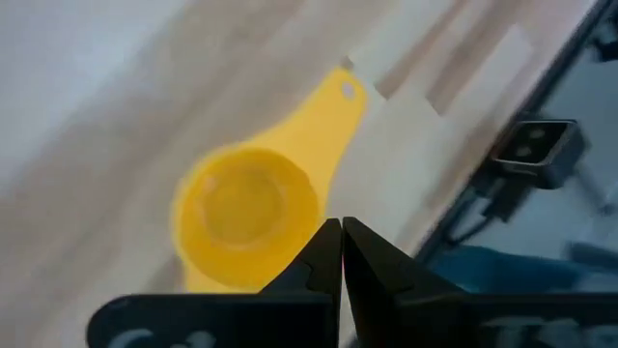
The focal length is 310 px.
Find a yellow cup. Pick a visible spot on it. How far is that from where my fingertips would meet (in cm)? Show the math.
Where the fingertips would meet: at (340, 232), depth ≈ 11.0 cm
Yellow cup: at (253, 210), depth ≈ 20.0 cm
Ahead = object depth − fingertip depth = 20.0 − 11.0 = 9.0 cm
Right of the fingertips ≈ -4.7 cm
Down from the fingertips ≈ 0.2 cm
Distance = √(ahead² + right² + down²) = √(9.0² + (-4.7)² + 0.2²) = 10.2 cm
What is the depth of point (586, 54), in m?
0.292
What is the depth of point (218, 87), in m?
0.191
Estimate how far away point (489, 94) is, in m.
0.258
